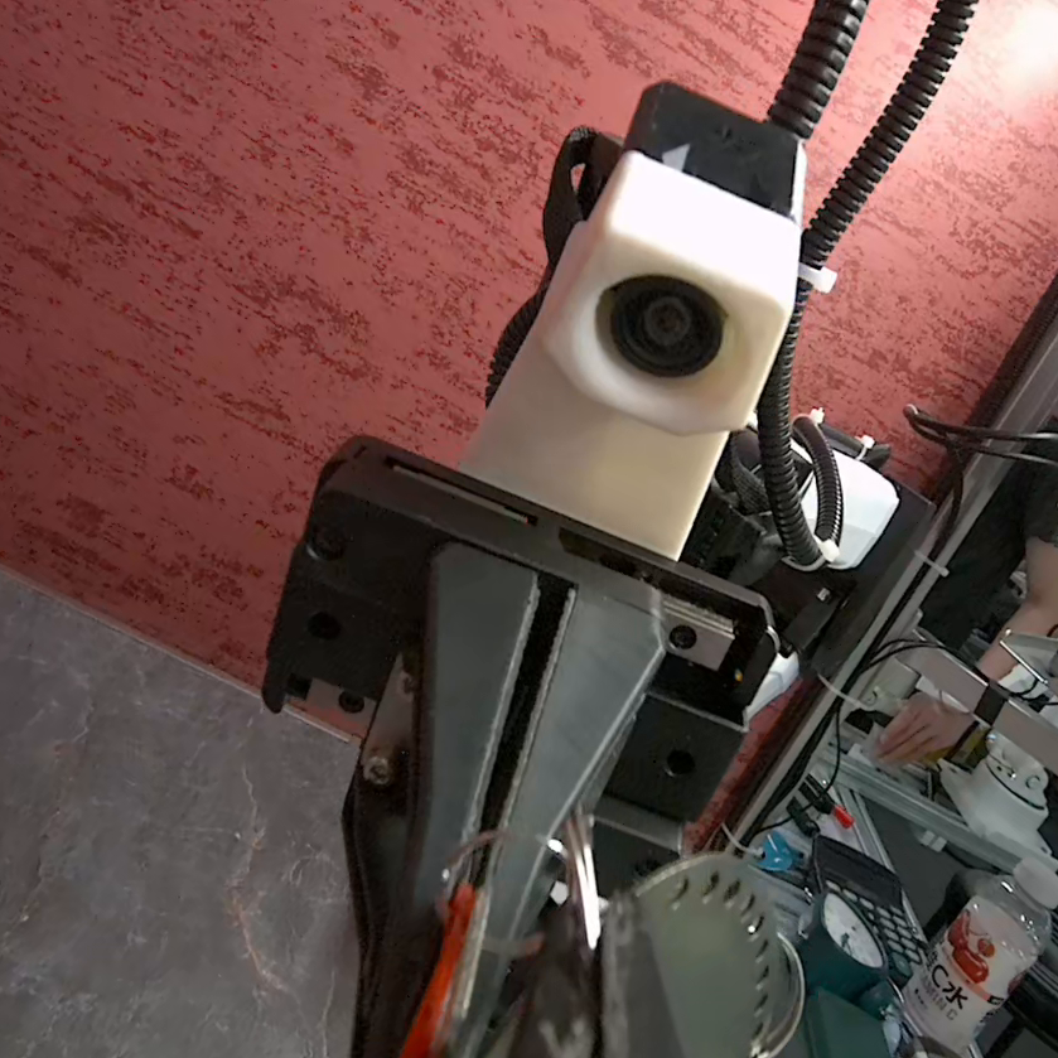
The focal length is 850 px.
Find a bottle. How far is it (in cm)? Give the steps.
Location: (989, 947)
Opposite edges: (920, 1032), (1052, 867)
Span in pixels = sqrt((1052 - 920)**2 + (1032 - 867)**2) = 211 px
Physical span ~ 18.1 cm
Distance from the camera = focal length * physical span / span in pixels = 850 * 18.1 / 211 = 72.9 cm
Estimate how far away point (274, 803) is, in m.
0.647
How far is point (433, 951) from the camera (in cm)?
11.6
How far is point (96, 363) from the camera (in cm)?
73.7
